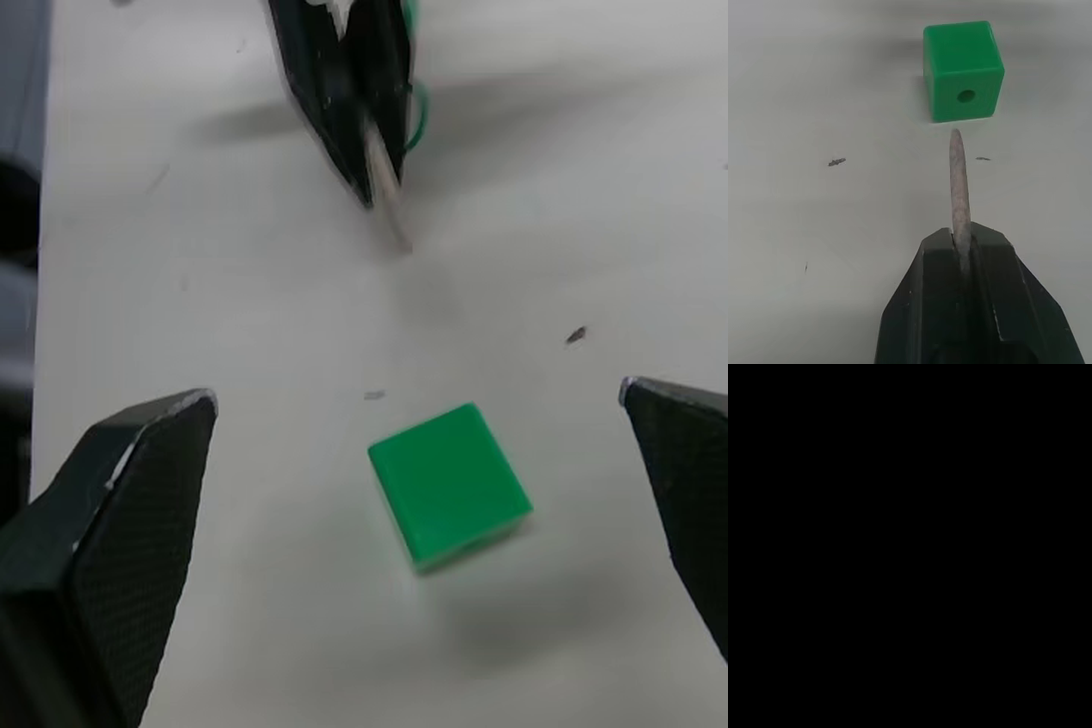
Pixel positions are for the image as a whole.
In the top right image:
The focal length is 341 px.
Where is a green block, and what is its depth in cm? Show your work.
Pixel: (963, 71)
Edge pixels: (959, 23), (968, 119)
Span in the image = √((968 − 959)² + (119 − 23)²) = 96 px
True span ≈ 4.0 cm
Depth = focal length × true span / span in the image = 341 × 4.0 / 96 = 14.2 cm
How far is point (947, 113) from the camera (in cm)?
14.8
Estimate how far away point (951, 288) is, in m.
0.063
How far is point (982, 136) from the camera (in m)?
0.153
